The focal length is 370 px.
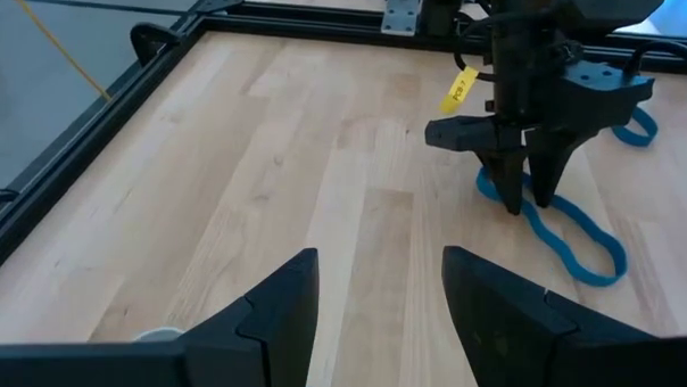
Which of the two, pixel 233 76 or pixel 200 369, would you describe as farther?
pixel 233 76

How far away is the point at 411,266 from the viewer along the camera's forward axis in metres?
0.32

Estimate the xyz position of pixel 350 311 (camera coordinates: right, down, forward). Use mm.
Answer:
(6, 93, 290)

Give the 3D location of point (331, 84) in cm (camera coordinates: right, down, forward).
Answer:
(-1.6, -14.4, 48.8)

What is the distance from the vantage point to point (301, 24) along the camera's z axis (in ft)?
1.84

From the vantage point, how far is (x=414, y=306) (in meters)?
0.29

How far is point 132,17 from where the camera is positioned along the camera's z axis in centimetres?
242.9

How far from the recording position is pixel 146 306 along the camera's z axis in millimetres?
291

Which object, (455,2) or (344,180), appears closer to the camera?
(344,180)

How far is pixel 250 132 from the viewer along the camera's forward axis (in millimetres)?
426

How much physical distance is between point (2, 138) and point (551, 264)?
7.304 feet

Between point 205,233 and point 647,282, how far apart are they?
15.16 inches

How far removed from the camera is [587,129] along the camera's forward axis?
26.5cm

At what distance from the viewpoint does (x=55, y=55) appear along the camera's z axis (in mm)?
2130

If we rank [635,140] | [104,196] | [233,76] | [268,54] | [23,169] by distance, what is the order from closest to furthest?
1. [104,196]
2. [635,140]
3. [233,76]
4. [268,54]
5. [23,169]

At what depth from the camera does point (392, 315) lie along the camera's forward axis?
28.8 centimetres

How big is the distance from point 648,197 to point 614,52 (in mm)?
258

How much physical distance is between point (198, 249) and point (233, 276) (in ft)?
0.14

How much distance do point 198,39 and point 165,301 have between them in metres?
0.42

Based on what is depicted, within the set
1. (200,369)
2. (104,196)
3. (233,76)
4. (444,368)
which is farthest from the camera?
(233,76)

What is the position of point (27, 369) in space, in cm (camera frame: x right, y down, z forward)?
(-3.0, 1.7, 3.5)

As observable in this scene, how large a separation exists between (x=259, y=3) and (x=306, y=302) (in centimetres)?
63.0

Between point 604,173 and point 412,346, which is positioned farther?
point 604,173
